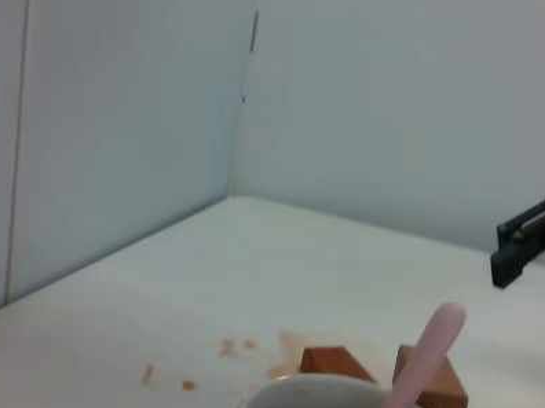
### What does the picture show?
A pale pink handle sticks up by the rim of a whitish bowl-like object, with two brown blocks behind it on a stained white surface in front of plain pale walls.

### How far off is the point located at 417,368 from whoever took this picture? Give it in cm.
Around 33 cm

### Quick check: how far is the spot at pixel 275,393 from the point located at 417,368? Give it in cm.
Around 6 cm

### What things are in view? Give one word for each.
Bowl, handle, blocks, gripper, table, walls, stains

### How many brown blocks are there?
There are two brown blocks.

